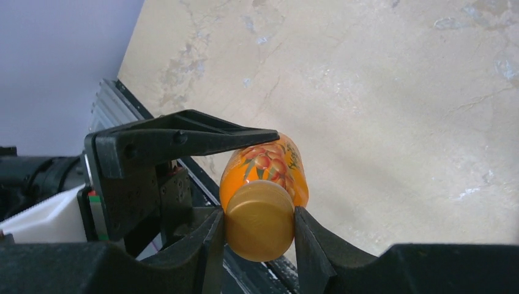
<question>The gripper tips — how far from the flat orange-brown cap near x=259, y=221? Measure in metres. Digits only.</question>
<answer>0.011</answer>
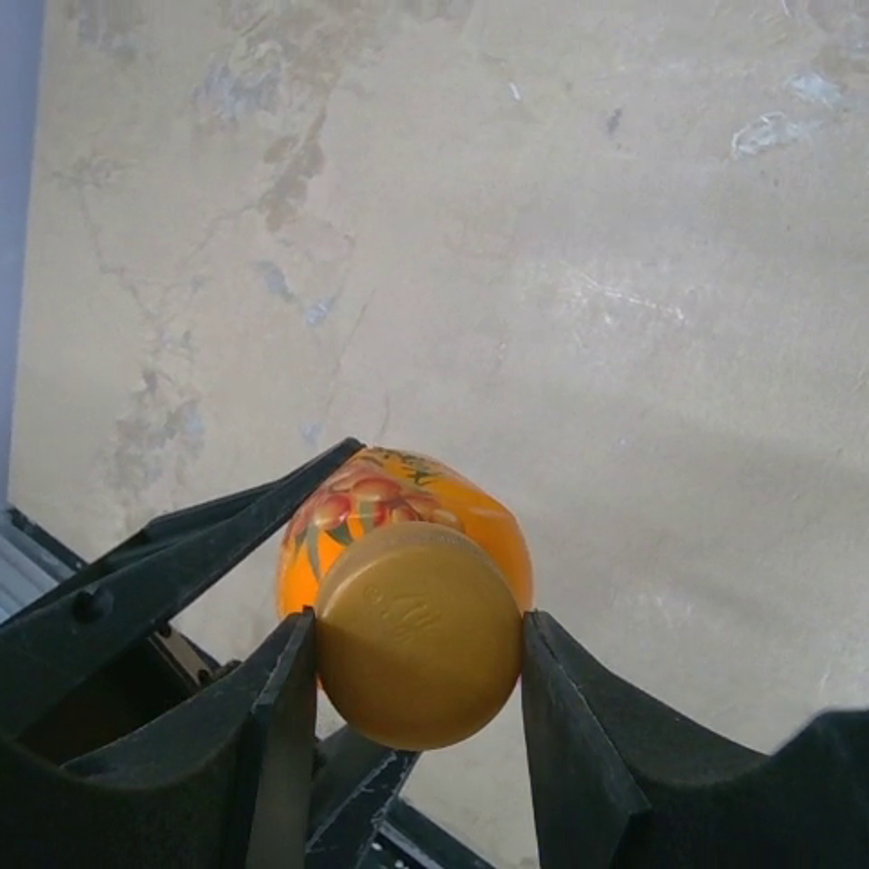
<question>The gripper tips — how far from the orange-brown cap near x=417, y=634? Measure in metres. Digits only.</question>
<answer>0.009</answer>
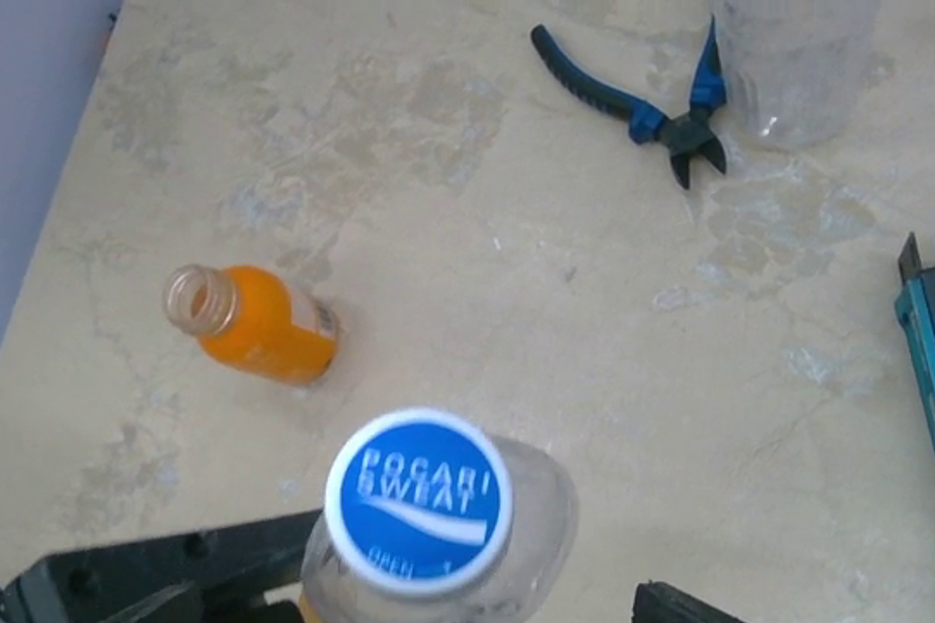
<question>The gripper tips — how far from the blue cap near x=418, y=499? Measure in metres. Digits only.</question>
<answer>0.040</answer>
